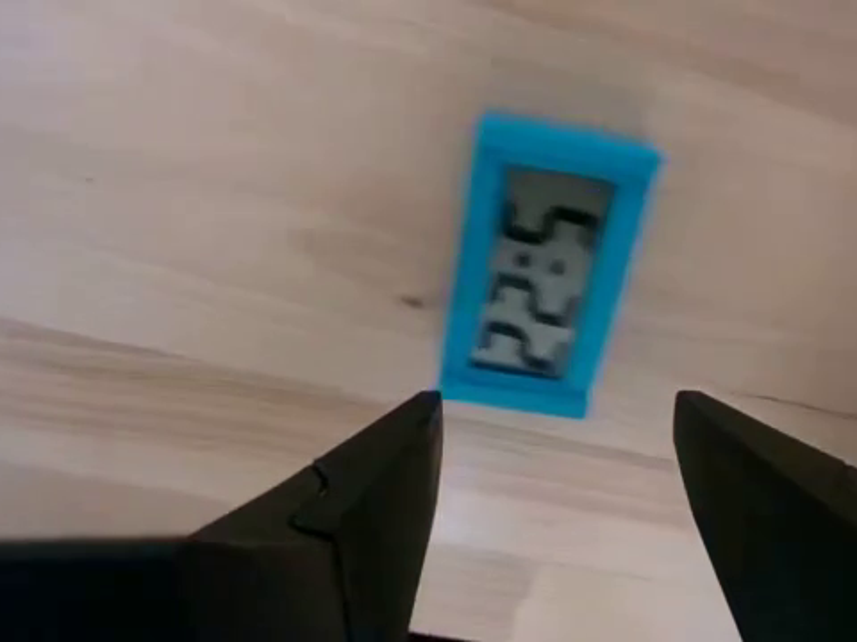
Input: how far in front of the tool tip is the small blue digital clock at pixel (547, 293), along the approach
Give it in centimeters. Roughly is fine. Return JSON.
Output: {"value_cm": 2}
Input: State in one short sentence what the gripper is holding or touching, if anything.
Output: The gripper doesn't appear to be holding anything.
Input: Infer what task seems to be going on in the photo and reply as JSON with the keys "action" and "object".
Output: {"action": "reach for", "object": "small blue digital clock"}
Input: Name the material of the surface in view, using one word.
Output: Wood
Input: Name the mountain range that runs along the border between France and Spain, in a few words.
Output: The Pyrenees
